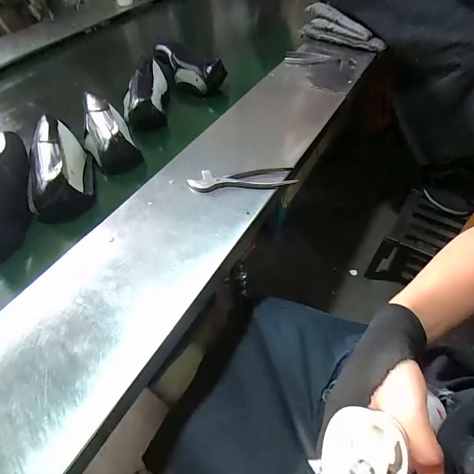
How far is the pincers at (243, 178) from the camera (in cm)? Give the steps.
Edges: (187, 183), (296, 179)
True size across the line of sight ≈ 19.9 cm
Size in the image = √((296 - 187)² + (183 - 179)²) = 109 px
Focal length ≈ 310 px
Depth = focal length · true size / size in the image = 310 · 19.9 / 109 = 56.6 cm
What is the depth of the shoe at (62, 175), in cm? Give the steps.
Edges: (49, 114), (49, 224)
True size across the line of sight ≈ 21.8 cm
Size in the image = 224 - 114 = 110 px
Depth = focal length · true size / size in the image = 310 · 21.8 / 110 = 61.4 cm
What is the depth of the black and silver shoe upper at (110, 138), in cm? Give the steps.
Edges: (83, 92), (125, 172)
True size across the line of sight ≈ 20.0 cm
Size in the image = √((125 - 83)² + (172 - 92)²) = 90 px
Depth = focal length · true size / size in the image = 310 · 20.0 / 90 = 68.9 cm
